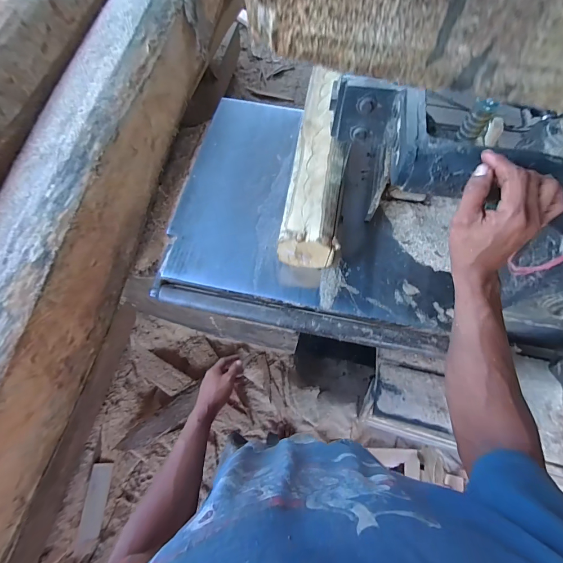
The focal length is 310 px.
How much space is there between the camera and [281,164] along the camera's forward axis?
91.2cm

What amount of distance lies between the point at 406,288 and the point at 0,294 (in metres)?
0.866

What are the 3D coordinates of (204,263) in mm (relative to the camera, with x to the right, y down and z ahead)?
(-195, -46, 797)

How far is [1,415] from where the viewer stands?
0.590 m

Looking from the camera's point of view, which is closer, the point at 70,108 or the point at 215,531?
the point at 215,531

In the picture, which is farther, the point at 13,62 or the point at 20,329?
the point at 13,62

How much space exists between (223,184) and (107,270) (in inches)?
14.83

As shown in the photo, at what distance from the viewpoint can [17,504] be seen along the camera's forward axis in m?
0.631

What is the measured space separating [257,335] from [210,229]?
547 millimetres

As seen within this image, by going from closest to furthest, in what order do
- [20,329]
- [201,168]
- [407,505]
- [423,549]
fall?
[423,549] < [407,505] < [20,329] < [201,168]

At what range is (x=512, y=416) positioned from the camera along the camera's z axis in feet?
1.150

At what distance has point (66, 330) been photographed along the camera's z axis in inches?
27.29

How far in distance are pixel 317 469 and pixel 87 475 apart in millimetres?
1279

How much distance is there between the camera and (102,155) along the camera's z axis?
72.7 centimetres

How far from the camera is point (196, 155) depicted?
955 mm

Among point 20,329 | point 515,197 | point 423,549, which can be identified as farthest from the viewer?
point 20,329

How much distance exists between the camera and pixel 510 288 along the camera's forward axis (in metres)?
0.748

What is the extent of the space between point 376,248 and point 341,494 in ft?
2.057

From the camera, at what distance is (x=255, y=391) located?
4.571 ft

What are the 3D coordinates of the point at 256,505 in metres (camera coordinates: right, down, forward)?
(-0.020, 0.183, 0.257)

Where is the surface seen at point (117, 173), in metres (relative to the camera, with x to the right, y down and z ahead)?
(-0.401, -0.265, 0.768)

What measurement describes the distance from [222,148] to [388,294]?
2.061ft

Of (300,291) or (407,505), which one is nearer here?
(407,505)
